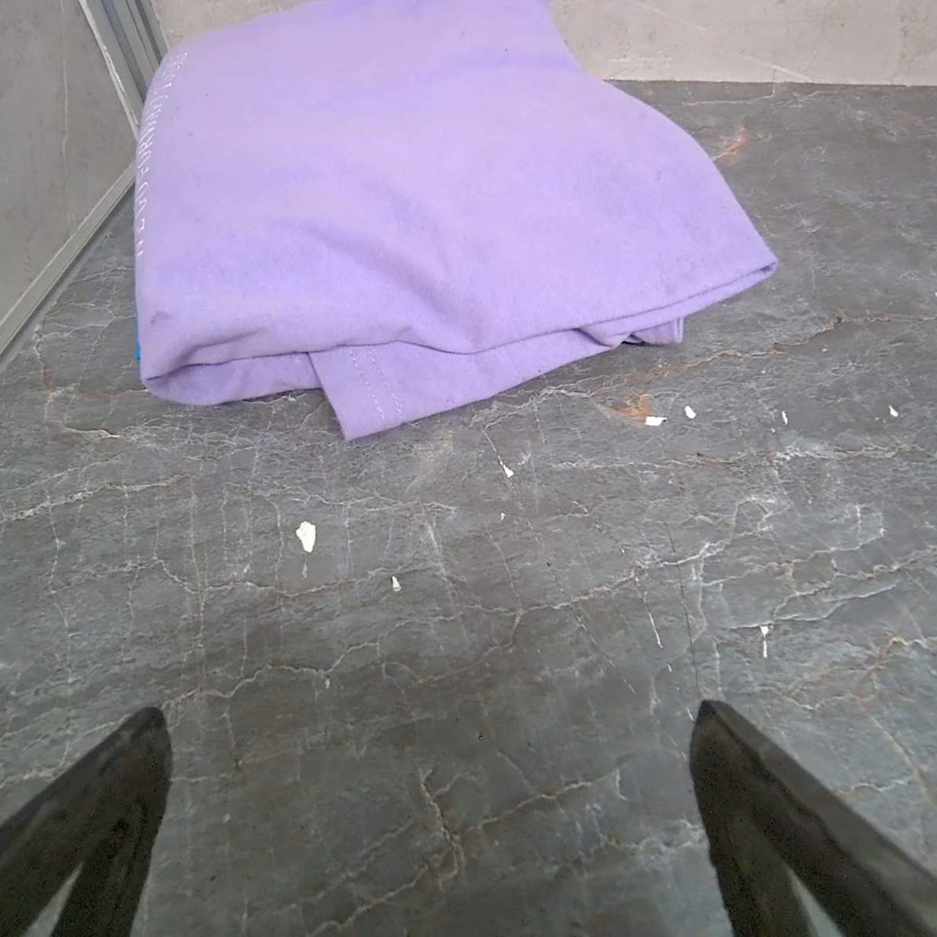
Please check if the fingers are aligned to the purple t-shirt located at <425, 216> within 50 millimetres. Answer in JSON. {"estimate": false}
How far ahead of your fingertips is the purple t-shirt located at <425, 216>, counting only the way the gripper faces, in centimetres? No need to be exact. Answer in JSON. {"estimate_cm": 15}
